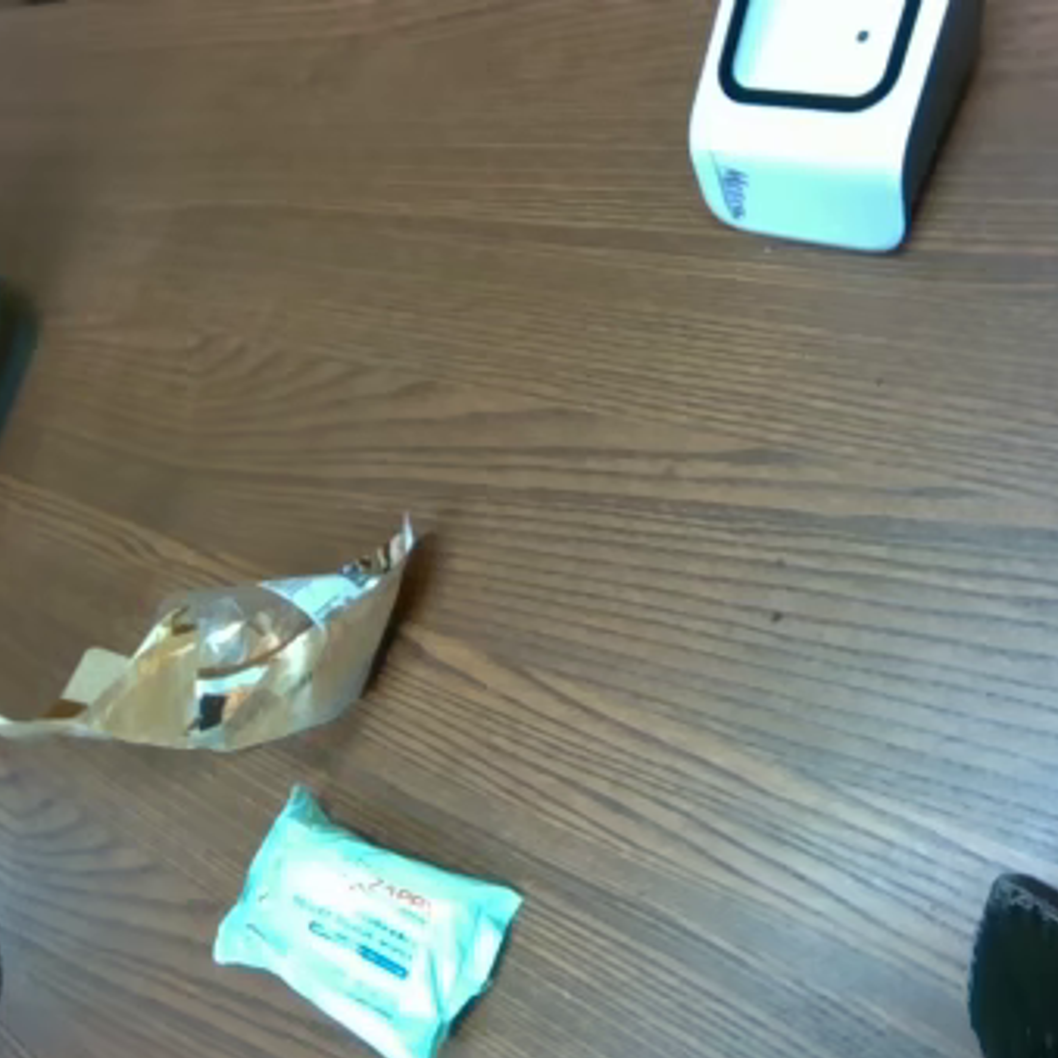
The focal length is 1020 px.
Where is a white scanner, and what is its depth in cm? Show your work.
Location: (837, 76)
Endpoints: (699, 88), (945, 130)
Size in the image = sqrt((945 - 699)**2 + (130 - 88)**2) = 250 px
Physical size ~ 9.8 cm
Distance from the camera = focal length * physical size / size in the image = 1020 * 9.8 / 250 = 40.0 cm
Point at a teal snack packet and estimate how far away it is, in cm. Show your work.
Location: (379, 931)
Endpoints: (321, 1008), (405, 858)
Size in the image = sqrt((405 - 321)**2 + (1008 - 858)**2) = 172 px
Physical size ~ 7.2 cm
Distance from the camera = focal length * physical size / size in the image = 1020 * 7.2 / 172 = 42.7 cm
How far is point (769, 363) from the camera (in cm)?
43.3
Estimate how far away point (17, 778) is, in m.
0.60
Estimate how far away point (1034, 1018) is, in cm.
8.4
